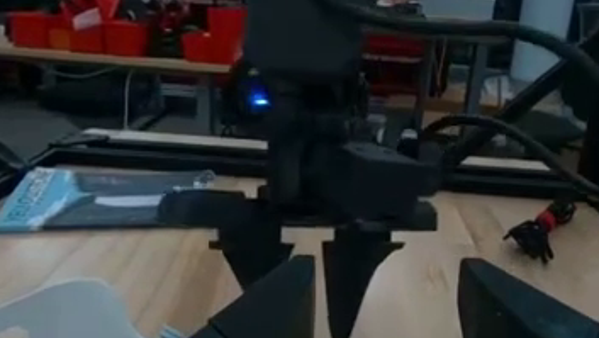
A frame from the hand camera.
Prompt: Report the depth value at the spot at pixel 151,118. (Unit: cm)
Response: Roughly 327.0 cm.

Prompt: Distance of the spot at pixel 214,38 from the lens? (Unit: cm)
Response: Roughly 198.7 cm.

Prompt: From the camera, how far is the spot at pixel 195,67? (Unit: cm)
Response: Roughly 197.3 cm.

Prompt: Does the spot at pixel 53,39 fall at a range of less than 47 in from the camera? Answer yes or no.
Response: No.

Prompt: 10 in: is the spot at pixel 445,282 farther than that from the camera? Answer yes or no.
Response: Yes.

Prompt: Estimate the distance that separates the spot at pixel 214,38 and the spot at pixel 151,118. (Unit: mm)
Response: Roughly 1406 mm.

